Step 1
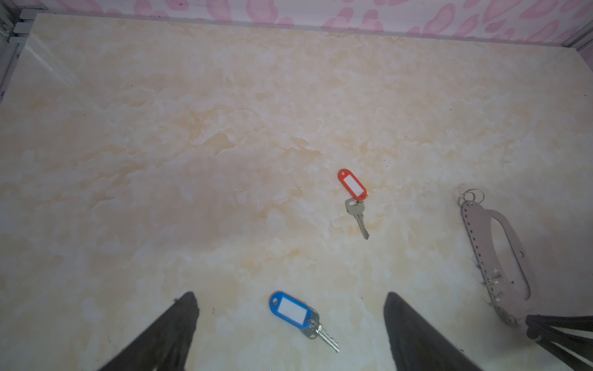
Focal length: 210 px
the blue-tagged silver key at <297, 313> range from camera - 8.9 in
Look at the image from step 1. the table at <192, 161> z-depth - 10.7 in
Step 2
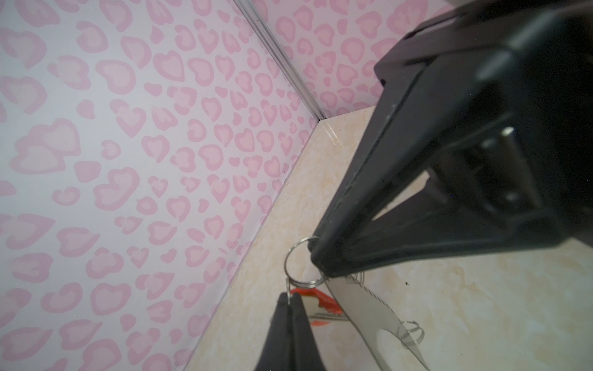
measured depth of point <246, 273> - 23.5 in
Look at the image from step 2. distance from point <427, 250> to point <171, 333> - 26.9 in
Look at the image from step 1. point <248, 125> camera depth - 11.9 in
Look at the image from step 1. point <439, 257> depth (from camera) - 10.9 in
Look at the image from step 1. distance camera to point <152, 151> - 10.6 in
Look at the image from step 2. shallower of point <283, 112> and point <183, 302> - point <183, 302>
